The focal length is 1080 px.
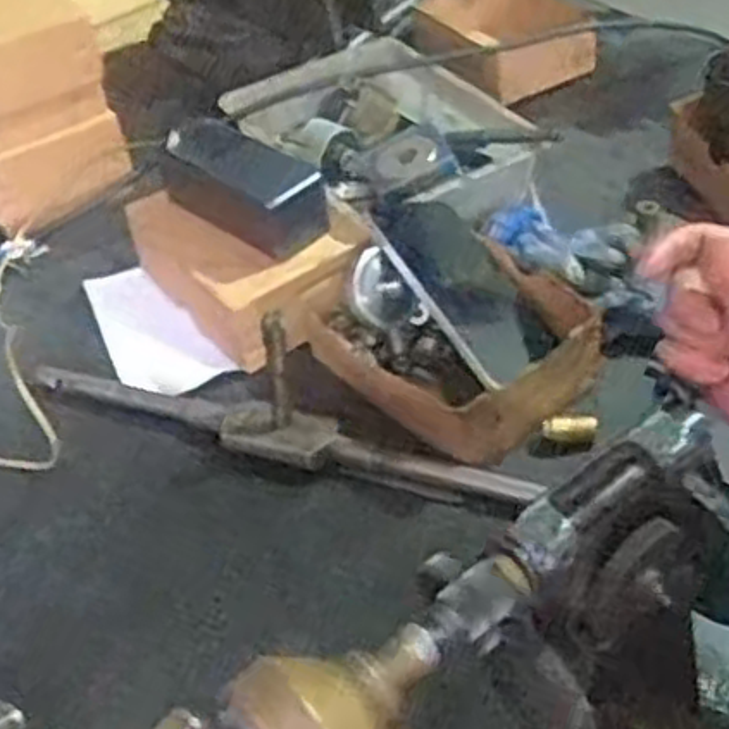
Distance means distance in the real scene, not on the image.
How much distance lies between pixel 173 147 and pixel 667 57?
20.54 inches

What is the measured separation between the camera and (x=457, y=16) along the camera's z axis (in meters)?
1.12

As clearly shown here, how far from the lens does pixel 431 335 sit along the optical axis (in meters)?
0.72

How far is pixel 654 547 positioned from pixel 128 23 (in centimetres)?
226.2

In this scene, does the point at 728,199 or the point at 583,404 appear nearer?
the point at 583,404

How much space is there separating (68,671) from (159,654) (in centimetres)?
4.9

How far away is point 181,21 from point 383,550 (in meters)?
0.72

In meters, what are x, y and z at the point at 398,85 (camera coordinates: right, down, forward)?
(0.031, -0.248, 0.936)

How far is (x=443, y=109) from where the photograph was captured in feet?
3.04

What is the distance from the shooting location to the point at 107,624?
0.64 meters

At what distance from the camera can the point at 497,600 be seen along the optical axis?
39.6 cm

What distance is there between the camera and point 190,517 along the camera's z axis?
68.2cm

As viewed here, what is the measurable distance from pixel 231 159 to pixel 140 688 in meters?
0.36

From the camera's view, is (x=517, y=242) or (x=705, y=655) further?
(x=517, y=242)

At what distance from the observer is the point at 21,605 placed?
656 mm

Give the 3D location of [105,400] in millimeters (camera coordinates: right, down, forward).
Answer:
(-175, 23, 752)

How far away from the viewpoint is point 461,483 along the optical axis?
652 millimetres

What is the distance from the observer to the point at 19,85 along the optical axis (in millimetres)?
843

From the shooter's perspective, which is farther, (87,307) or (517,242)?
(87,307)

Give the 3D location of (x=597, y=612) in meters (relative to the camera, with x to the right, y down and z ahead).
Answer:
(0.095, 0.100, 0.444)

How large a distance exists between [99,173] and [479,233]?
348 millimetres

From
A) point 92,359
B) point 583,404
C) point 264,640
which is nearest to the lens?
point 264,640

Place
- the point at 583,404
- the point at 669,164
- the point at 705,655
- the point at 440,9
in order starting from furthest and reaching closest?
the point at 440,9
the point at 669,164
the point at 583,404
the point at 705,655
